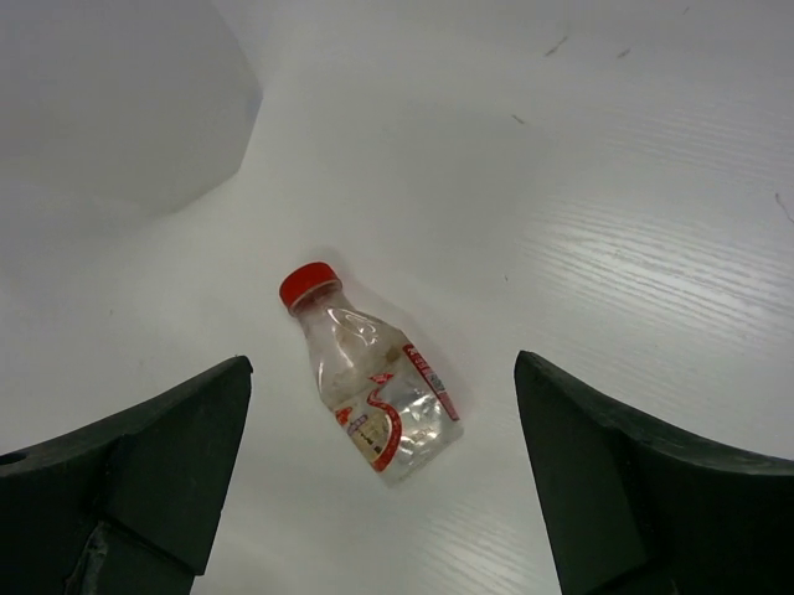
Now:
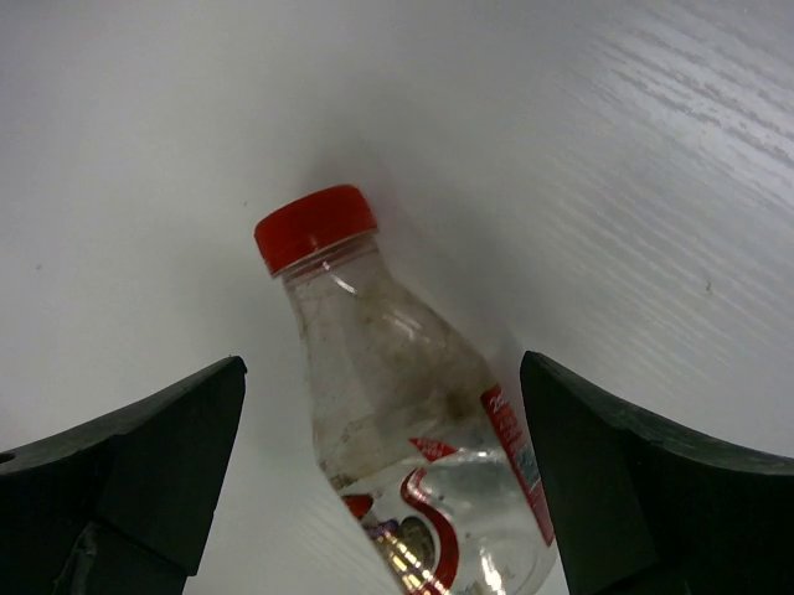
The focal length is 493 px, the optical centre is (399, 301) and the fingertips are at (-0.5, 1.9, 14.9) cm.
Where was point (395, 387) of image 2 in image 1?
[357, 354]
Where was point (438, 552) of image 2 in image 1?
[390, 426]
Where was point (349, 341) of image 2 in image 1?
[331, 337]
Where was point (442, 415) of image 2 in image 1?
[384, 362]
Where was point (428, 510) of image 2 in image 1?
[383, 406]
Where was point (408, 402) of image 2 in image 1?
[365, 359]
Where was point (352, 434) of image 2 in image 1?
[337, 380]
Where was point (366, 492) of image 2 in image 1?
[348, 406]
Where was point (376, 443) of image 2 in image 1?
[351, 382]
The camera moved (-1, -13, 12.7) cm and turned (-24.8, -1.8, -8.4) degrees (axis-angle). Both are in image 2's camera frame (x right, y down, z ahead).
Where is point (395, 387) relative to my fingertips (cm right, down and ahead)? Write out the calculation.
In image 1: (357, 354)
Lens distortion: small
Corrected for the turn = (357, 354) rotated by (24.8, 1.8, 8.4) degrees = (380, 129)
Parallax in y = 129 - 387 = -258 px
Pixels from centre = 129 - 301 = -172 px
Depth = (focal length × move down - pixels from centre × move ahead) / parallax = (493 × (-13) - (-172) × 12.7) / (-258) = (-6409 - (-2184.4)) / (-258) = -4224.6 / (-258) = 16.4 cm
Right of the camera = (x - centre x) × depth / focal length = (395 - 399) × 16.4 / 493 = -0.1 cm
Down from the camera = (y - centre y) × depth / focal length = (387 - 301) × 16.4 / 493 = 2.9 cm
Offset = (right, down, depth) - fingertips = (-0.1, 2.9, 16.4) - (-0.5, 1.9, 14.9) = (0.4, 1.0, 1.5) cm
Between the fingers? maybe
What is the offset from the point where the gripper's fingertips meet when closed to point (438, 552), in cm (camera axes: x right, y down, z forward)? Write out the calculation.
In image 1: (390, 426)
Lens distortion: small
Corrected for the turn = (390, 426) rotated by (24.8, 1.8, 8.4) degrees = (404, 208)
Parallax in y = 208 - 552 = -344 px
Pixels from centre = 208 - 301 = -93 px
Depth = (focal length × move down - pixels from centre × move ahead) / parallax = (493 × (-13) - (-93) × 12.7) / (-344) = (-6409 - (-1181.1)) / (-344) = -5227.9 / (-344) = 15.2 cm
Right of the camera = (x - centre x) × depth / focal length = (438 - 399) × 15.2 / 493 = 1.2 cm
Down from the camera = (y - centre y) × depth / focal length = (552 - 301) × 15.2 / 493 = 7.7 cm
Offset = (right, down, depth) - fingertips = (1.2, 7.7, 15.2) - (-0.5, 1.9, 14.9) = (1.7, 5.8, 0.3) cm
Between the fingers? no
